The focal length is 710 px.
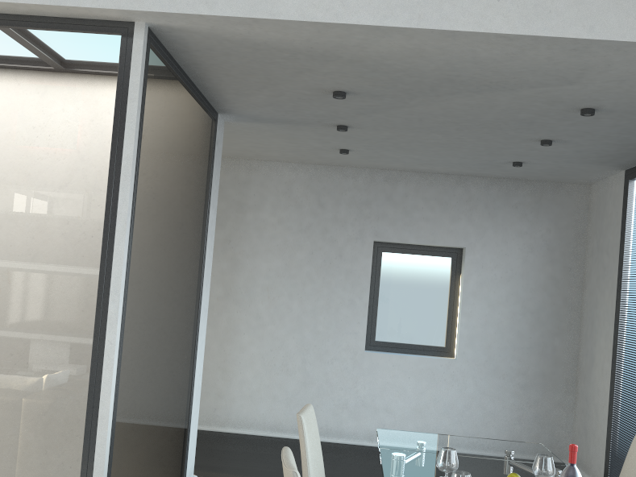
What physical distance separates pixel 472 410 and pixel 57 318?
15.2ft

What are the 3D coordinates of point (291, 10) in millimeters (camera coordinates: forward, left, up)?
(3220, 119, 1019)

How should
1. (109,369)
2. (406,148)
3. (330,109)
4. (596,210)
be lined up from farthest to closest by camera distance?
(596,210), (406,148), (330,109), (109,369)

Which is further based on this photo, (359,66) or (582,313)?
(582,313)

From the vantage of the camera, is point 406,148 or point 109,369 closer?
point 109,369

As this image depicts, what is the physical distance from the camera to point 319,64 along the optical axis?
12.6 ft

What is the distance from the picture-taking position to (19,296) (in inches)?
132

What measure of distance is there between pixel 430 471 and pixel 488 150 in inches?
125

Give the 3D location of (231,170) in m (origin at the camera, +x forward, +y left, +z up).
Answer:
(7.15, 0.86, 0.68)

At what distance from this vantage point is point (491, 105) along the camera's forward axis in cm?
435

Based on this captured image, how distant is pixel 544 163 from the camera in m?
6.04

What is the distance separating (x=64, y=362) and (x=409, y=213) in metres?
4.33

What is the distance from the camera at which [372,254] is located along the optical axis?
7.02 metres

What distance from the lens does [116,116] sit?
11.1 ft

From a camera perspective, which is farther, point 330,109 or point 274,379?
point 274,379

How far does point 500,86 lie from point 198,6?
1.71 m

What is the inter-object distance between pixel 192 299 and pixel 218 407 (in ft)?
8.22

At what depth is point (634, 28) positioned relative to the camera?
3.13 metres

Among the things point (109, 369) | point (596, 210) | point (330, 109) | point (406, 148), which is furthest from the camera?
point (596, 210)

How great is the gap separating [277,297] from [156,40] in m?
3.80

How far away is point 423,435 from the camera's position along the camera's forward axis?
3.98 metres

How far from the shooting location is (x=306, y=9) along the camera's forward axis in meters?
3.22

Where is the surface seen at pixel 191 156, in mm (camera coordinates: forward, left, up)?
(4518, 797, 515)
